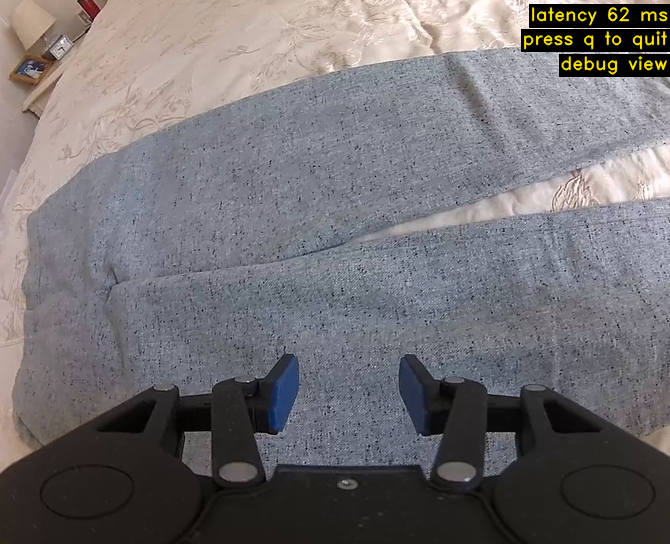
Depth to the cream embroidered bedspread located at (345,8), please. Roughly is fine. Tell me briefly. Around 39 centimeters.
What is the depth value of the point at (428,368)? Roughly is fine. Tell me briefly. I'd estimate 21 centimeters.
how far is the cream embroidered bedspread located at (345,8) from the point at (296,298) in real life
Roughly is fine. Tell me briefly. 39 centimeters
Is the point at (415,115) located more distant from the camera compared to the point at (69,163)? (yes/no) no
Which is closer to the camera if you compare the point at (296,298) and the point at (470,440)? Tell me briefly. The point at (470,440), it seems.
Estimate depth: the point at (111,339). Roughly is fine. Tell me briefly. Looks like 29 centimeters.
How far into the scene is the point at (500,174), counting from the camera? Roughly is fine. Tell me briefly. The depth is 25 centimeters.
